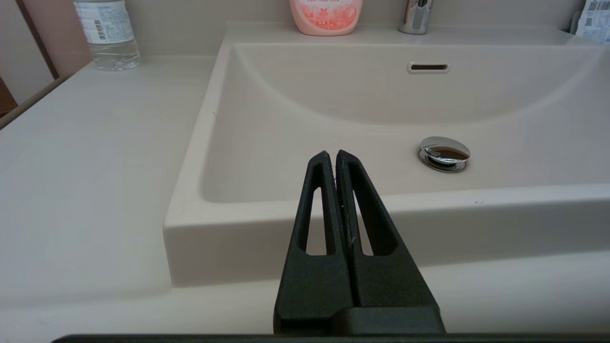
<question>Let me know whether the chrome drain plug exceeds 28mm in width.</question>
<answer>yes</answer>
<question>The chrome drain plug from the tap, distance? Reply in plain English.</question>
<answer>Roughly 229mm.</answer>
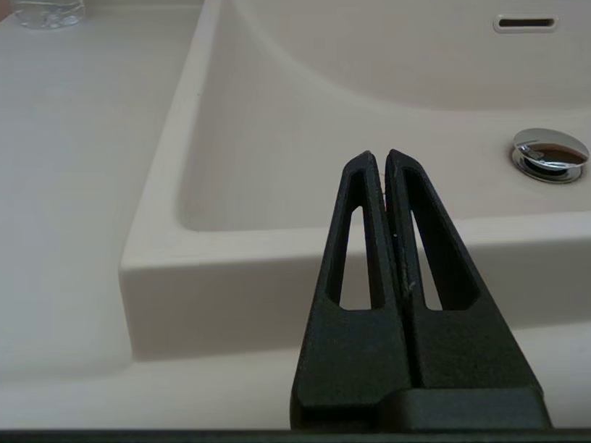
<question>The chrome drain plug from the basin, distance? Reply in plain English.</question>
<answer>Roughly 163mm.</answer>
